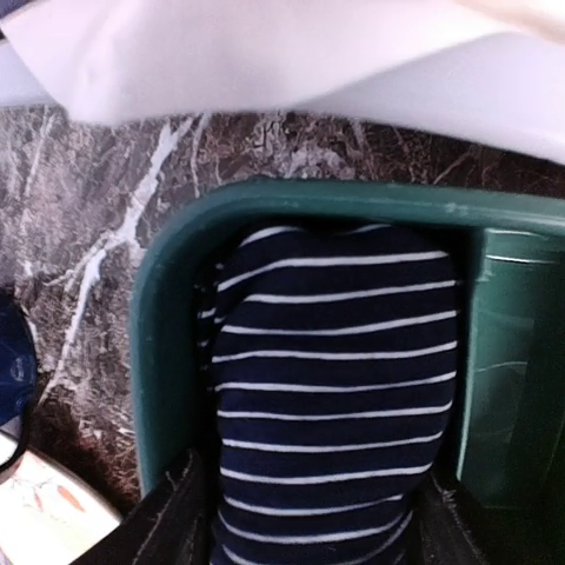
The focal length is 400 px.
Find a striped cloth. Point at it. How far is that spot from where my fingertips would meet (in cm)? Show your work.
Where the fingertips would meet: pixel (306, 487), depth ≈ 9.4 cm
Striped cloth: pixel (334, 344), depth ≈ 7.4 cm
Forward = object depth - fingertip depth = 7.4 - 9.4 = -2.0 cm
Right of the fingertips ≈ 0.5 cm
Down from the fingertips ≈ -4.0 cm
Total distance = sqrt(forward^2 + right^2 + down^2) = sqrt((-2.0)^2 + 0.5^2 + (-4.0)^2) = 4.5 cm
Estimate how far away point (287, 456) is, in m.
0.07
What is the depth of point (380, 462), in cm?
7.4
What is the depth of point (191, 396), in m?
0.09
